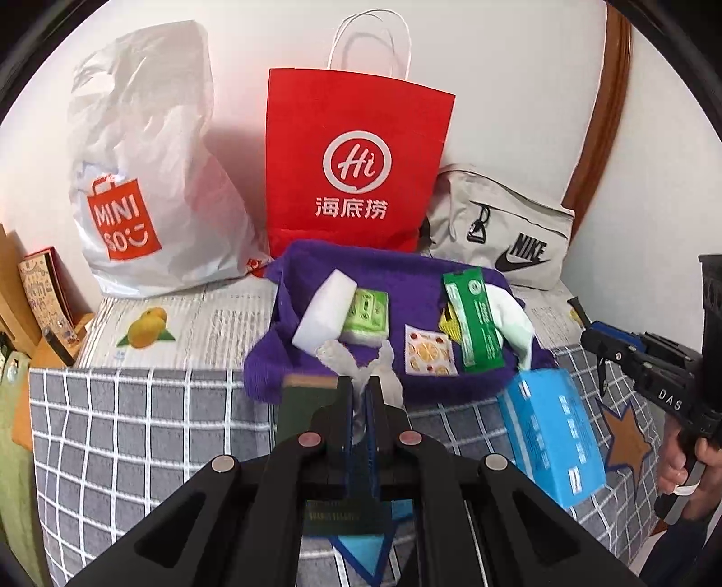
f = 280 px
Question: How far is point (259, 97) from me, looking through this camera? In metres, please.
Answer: Its depth is about 0.304 metres.

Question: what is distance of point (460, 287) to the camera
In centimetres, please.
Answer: It's 31.7 centimetres away.

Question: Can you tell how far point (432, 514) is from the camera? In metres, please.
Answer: That's 0.045 metres.

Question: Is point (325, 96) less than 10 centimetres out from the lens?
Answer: nope

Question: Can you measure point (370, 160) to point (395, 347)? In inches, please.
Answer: I get 9.0 inches.

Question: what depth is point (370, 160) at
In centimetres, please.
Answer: I'd estimate 30.7 centimetres.

